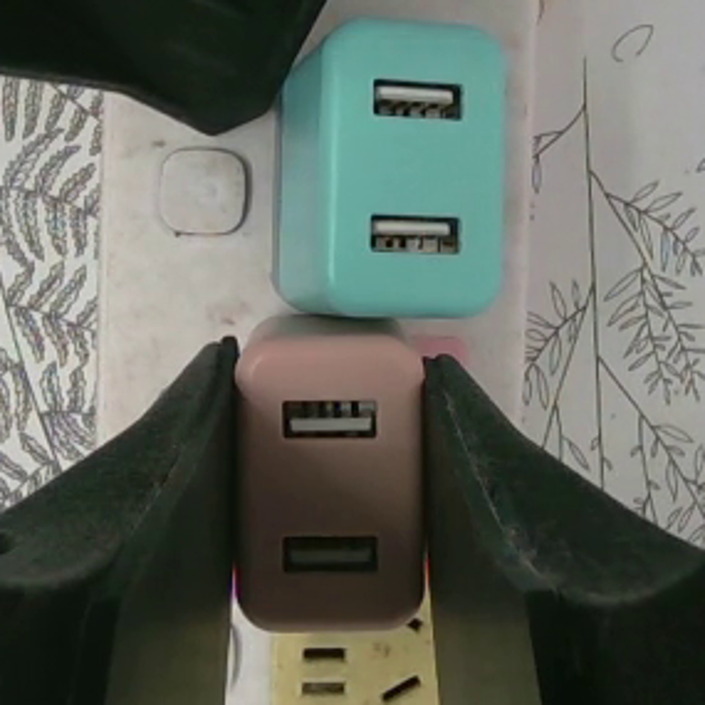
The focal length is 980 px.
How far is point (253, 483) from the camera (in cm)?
12.7
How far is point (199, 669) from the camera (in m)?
0.091
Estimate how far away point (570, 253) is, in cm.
21.0
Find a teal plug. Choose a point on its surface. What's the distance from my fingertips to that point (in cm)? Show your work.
Where the fingertips would meet: pixel (334, 373), depth ≈ 14.9 cm
Teal plug: pixel (394, 110), depth ≈ 12.9 cm
Forward = object depth - fingertip depth = 12.9 - 14.9 = -2.0 cm
Right of the fingertips ≈ 0.8 cm
Down from the fingertips ≈ -3.7 cm
Straight-line distance = √(forward² + right² + down²) = √((-2.0)² + 0.8² + (-3.7)²) = 4.3 cm
